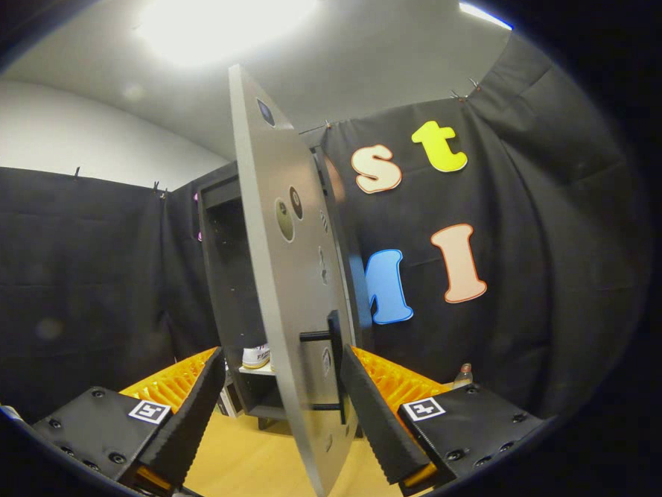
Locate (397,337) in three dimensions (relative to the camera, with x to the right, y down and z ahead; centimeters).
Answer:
(23.5, 33.5, 75.6)

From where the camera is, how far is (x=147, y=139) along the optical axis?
1.55 metres

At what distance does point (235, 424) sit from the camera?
1.934 ft

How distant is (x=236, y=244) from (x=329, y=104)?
184.3cm

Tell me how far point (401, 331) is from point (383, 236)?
368 mm

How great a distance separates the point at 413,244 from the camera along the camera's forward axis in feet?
2.52

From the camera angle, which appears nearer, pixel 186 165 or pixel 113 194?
pixel 113 194

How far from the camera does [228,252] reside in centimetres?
68.0

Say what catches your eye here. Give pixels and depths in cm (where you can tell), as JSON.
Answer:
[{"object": "white shoe", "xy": [256, 357], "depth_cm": 57.2}, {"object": "black bar handle", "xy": [336, 344]}, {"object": "pale wooden floor", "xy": [251, 460]}, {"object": "dark shoe cabinet", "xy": [225, 273], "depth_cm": 64.3}, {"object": "small bottle", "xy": [463, 374], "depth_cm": 61.9}]

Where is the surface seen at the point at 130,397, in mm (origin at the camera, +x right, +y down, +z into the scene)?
(-74, 69, 53)

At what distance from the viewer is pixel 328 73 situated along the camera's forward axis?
145.7 centimetres

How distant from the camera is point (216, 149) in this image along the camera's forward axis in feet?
7.60

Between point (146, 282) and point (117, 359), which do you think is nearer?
point (117, 359)

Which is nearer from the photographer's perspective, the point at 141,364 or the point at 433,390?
the point at 433,390

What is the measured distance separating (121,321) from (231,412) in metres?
0.78

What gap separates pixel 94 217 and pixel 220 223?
37.46 inches

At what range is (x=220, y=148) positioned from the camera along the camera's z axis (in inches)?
91.57

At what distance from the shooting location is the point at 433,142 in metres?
0.75
